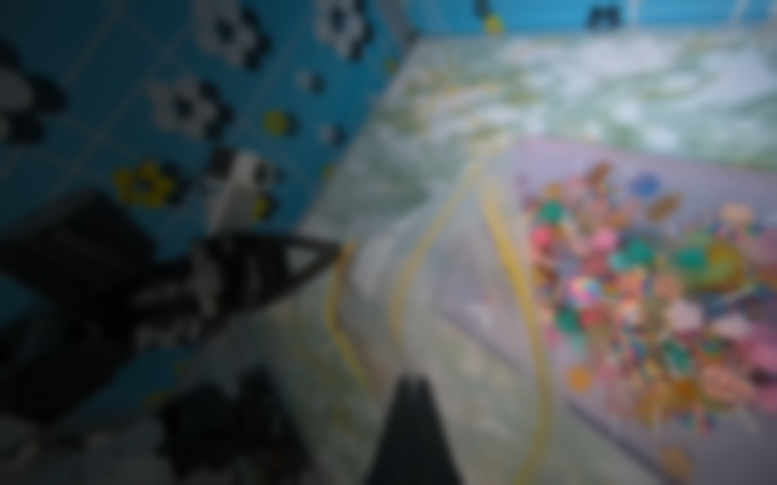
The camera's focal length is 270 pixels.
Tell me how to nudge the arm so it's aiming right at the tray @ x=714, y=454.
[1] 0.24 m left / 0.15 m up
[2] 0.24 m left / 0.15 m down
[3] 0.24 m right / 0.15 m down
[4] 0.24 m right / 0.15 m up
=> 3
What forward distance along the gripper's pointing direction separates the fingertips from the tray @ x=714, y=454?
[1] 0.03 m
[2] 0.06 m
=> 2
